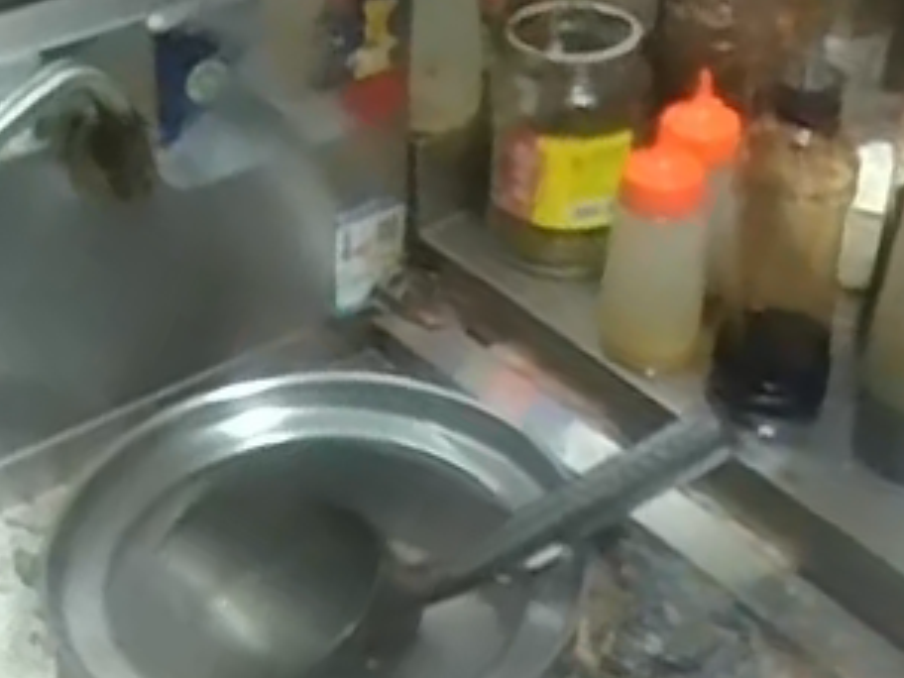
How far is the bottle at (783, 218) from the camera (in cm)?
96.0
